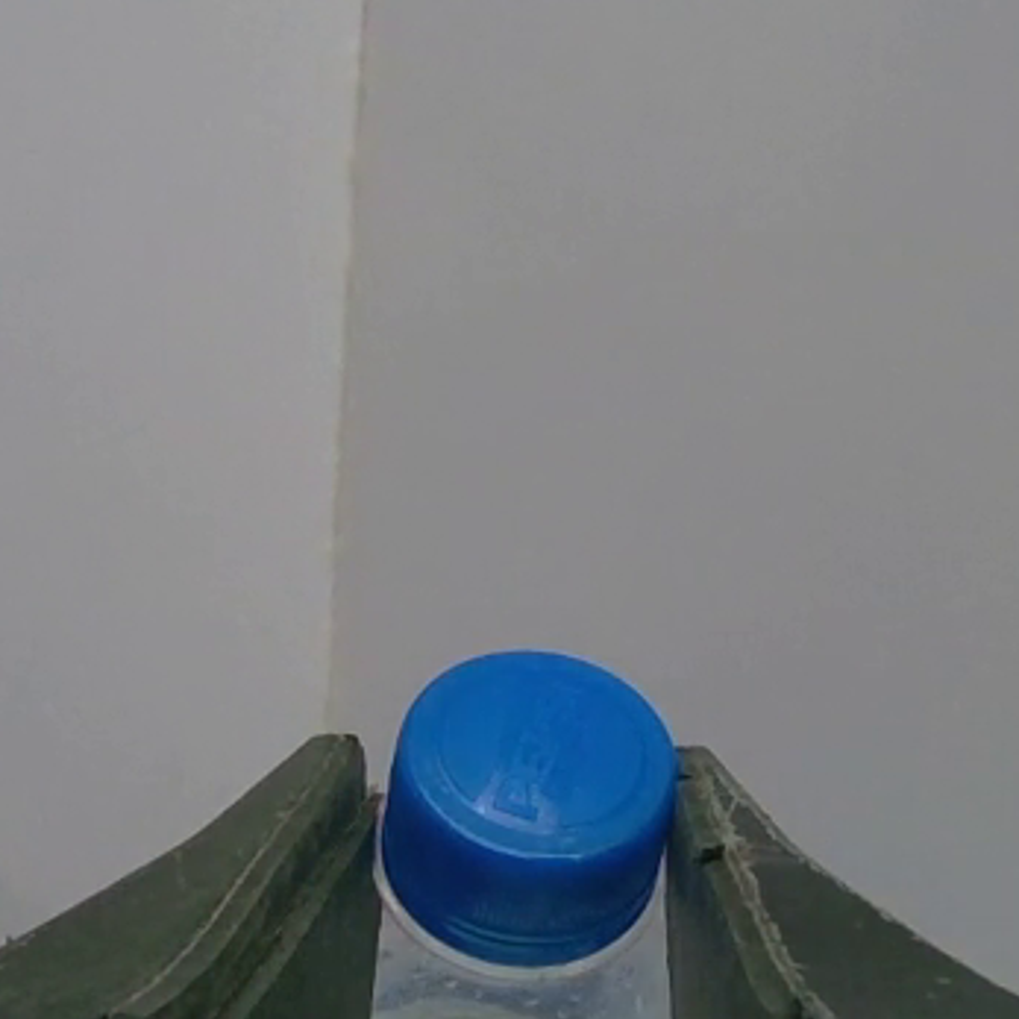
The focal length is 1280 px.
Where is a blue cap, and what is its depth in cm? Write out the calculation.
Pixel: (535, 767)
Edge pixels: (490, 958), (565, 656)
Size in pixels = √((565 - 490)² + (958 - 656)²) = 311 px
Real size ≈ 3.2 cm
Depth = focal length · real size / size in pixels = 1280 · 3.2 / 311 = 13.2 cm
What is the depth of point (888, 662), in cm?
42.6
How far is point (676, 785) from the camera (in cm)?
12.4
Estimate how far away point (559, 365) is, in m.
0.436
